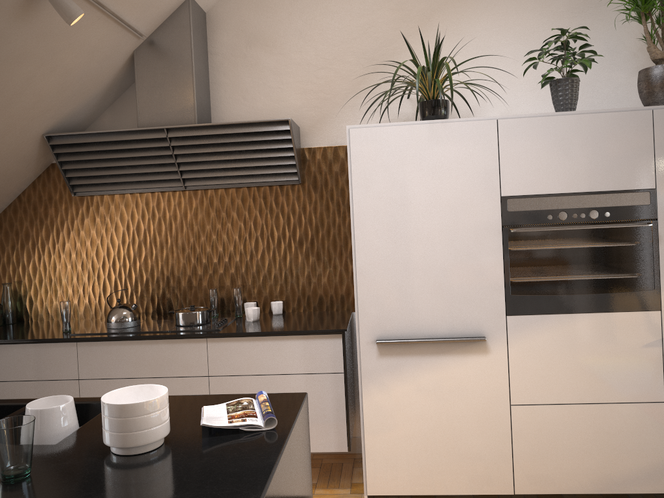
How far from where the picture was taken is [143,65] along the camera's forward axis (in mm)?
3510

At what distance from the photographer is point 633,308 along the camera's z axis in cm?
282

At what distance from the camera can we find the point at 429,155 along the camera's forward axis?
2.89m

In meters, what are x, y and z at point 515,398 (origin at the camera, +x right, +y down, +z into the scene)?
(0.92, 0.87, 2.88)

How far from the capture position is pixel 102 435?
5.67 feet

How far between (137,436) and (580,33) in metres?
2.76

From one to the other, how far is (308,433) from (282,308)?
1692mm

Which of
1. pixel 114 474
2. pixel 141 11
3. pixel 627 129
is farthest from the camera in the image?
pixel 141 11

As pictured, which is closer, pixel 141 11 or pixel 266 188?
pixel 141 11

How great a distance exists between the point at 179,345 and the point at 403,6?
2484mm

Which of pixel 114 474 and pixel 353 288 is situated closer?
pixel 114 474

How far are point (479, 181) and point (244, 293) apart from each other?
5.69 ft

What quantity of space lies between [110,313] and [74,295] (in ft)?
2.00

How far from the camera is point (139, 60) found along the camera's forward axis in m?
3.51

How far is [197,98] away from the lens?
138 inches

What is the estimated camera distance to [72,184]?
3.75 meters

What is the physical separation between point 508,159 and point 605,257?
0.68m

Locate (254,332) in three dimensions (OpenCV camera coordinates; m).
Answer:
(-0.43, 0.60, 3.15)

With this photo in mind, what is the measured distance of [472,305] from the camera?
9.47 feet

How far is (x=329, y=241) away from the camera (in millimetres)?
3734

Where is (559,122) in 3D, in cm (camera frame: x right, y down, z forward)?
(112, -51, 284)

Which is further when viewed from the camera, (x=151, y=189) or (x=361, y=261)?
(x=151, y=189)

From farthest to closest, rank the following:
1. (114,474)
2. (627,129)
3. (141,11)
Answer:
(141,11) → (627,129) → (114,474)
